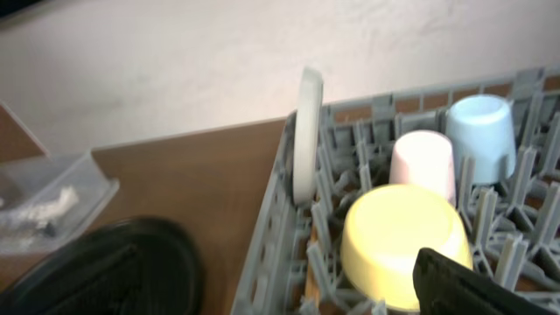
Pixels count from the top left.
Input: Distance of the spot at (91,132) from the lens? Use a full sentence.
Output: The spot at (91,132) is at a depth of 34.1 inches.
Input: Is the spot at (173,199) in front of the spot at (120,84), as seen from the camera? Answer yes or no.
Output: Yes.
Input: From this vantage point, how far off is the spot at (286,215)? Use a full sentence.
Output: The image puts the spot at (286,215) at a depth of 13.8 inches.
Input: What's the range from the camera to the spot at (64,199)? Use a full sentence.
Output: As far as I can tell, the spot at (64,199) is 23.9 inches from the camera.
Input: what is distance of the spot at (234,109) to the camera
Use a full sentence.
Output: The camera sees the spot at (234,109) at a depth of 28.3 inches.
